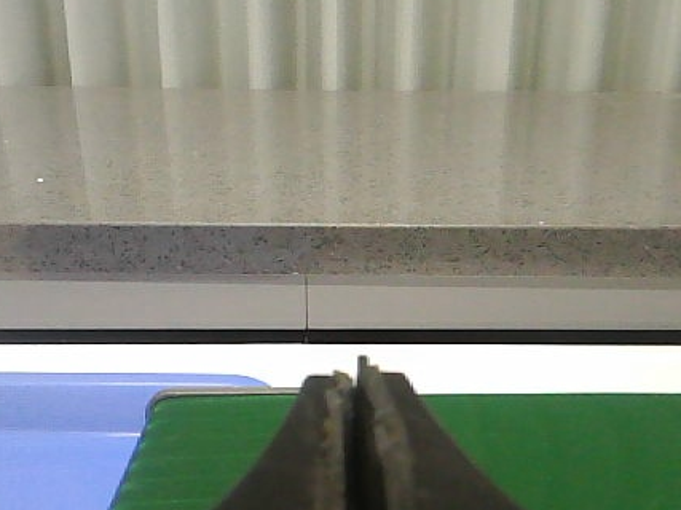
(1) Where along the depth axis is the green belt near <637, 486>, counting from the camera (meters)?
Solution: 0.326 m.
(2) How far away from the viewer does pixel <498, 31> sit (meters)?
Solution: 1.014 m.
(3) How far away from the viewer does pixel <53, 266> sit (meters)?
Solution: 0.576 m.
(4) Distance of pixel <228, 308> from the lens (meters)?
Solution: 0.592 m.
